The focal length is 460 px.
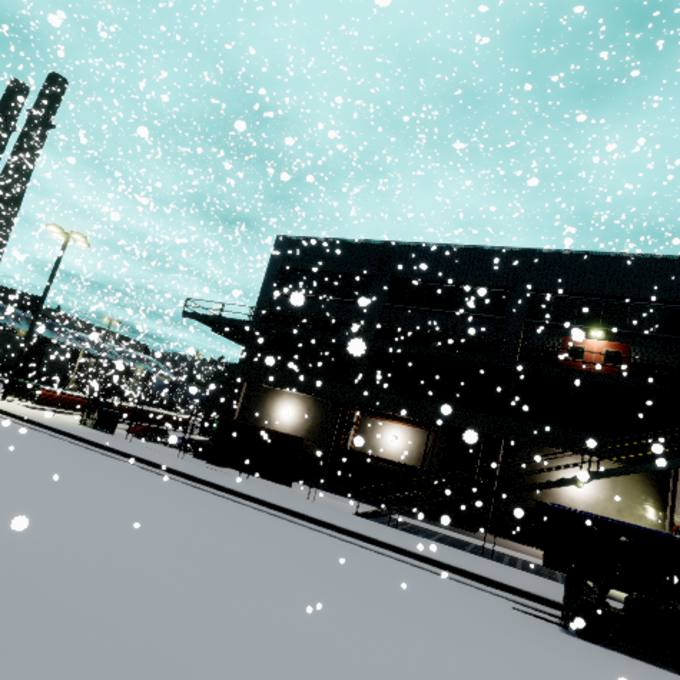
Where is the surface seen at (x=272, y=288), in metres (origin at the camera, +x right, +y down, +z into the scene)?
(-4.53, -3.47, 31.02)

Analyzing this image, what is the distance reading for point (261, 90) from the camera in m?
10.2

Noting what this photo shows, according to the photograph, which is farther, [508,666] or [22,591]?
[508,666]

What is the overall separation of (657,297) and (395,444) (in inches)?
588

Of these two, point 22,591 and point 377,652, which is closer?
point 22,591

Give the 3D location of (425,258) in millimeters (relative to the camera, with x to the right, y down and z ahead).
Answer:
(5184, -4896, 27593)

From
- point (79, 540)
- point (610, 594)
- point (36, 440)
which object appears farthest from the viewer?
point (36, 440)

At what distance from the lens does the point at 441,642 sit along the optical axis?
289 inches

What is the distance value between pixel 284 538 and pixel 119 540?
430cm

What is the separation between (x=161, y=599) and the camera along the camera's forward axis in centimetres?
630

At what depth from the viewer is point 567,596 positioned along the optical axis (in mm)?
10332

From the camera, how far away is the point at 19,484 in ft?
33.5

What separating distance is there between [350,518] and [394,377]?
11903 millimetres

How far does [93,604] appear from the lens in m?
5.65

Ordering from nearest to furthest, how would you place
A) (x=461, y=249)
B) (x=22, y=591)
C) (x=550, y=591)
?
(x=22, y=591) < (x=550, y=591) < (x=461, y=249)

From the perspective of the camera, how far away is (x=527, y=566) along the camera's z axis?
15.8m

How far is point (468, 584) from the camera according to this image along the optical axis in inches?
450

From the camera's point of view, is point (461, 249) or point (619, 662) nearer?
point (619, 662)

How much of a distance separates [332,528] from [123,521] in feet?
20.2

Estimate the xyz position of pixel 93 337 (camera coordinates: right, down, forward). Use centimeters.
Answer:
(-432, -5, 806)

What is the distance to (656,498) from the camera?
2002 centimetres

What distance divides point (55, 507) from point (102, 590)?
4.02m

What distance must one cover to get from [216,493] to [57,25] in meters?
12.7
